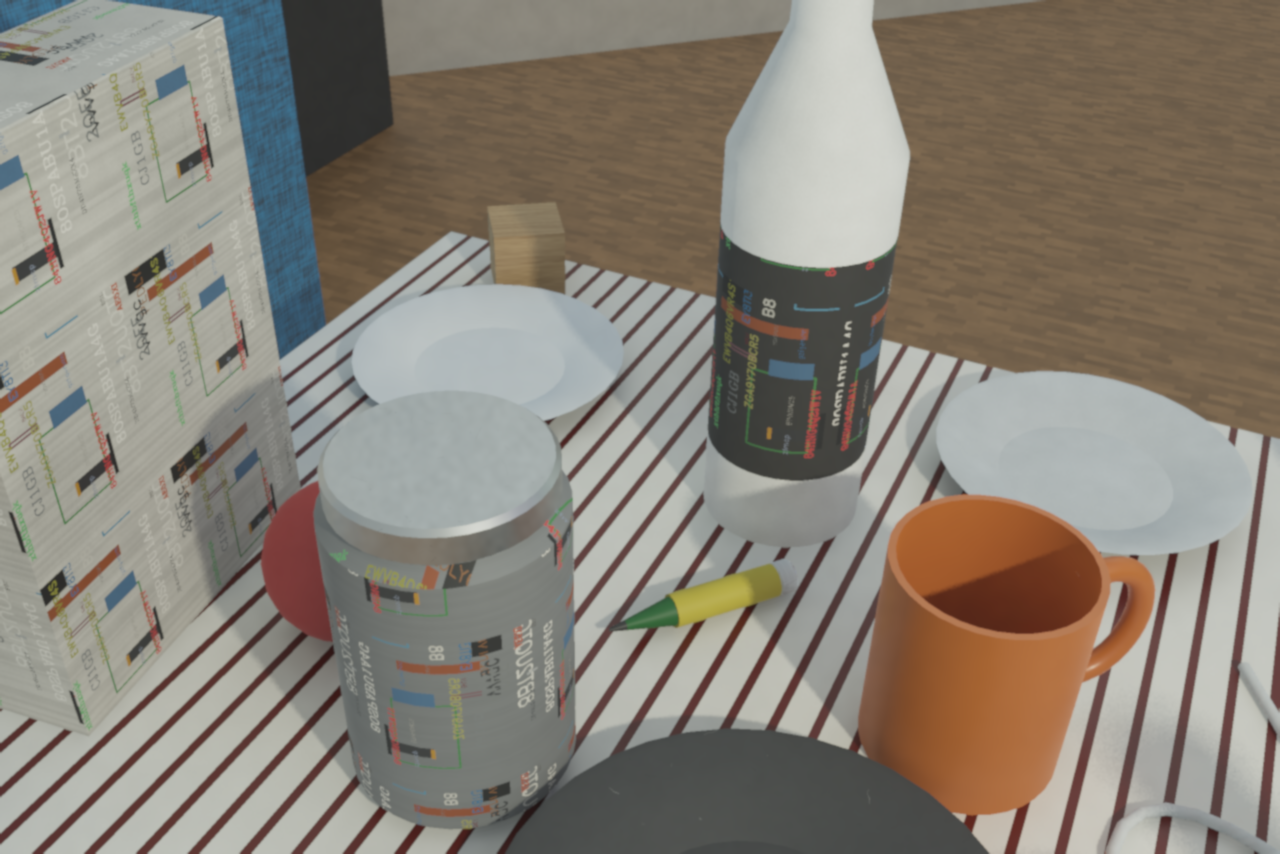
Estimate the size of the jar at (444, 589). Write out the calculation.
Actual span ≈ 15.9 cm
Endpoints: (440, 391), (450, 828)
Apparent span = √((450 - 440)² + (828 - 391)²) = 437 px
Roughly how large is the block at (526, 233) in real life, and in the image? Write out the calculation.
Actual span ≈ 5.2 cm
Endpoints: (525, 204), (529, 286)
Apparent span = √((529 - 525)² + (286 - 204)²) = 82 px
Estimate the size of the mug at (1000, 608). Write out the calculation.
Actual span ≈ 11.4 cm
Endpoints: (898, 772), (1057, 517)
Apparent span = √((1057 - 898)² + (772 - 517)²) = 301 px
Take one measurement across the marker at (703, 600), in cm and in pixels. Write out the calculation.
Actual span ≈ 8.9 cm
Endpoints: (609, 629), (796, 573)
Apparent span = √((796 - 609)² + (629 - 573)²) = 195 px
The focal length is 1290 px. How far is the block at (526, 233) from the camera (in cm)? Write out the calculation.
Depth = focal length × actual span / apparent span = 1290 × 5.2 / 82 = 81.8 cm
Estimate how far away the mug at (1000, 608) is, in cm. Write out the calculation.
Depth = focal length × actual span / apparent span = 1290 × 11.4 / 301 = 48.9 cm
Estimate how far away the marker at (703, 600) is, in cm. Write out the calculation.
Depth = focal length × actual span / apparent span = 1290 × 8.9 / 195 = 58.9 cm
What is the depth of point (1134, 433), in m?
0.684
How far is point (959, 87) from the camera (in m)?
3.162
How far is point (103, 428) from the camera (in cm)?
48.0
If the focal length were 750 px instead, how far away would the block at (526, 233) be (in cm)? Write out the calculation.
Depth = focal length × actual span / apparent span = 750 × 5.2 / 82 = 47.6 cm
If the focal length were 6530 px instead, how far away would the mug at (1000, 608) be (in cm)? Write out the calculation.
Depth = focal length × actual span / apparent span = 6530 × 11.4 / 301 = 247.3 cm
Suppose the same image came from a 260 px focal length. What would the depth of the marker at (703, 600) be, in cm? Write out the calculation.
Depth = focal length × actual span / apparent span = 260 × 8.9 / 195 = 11.9 cm
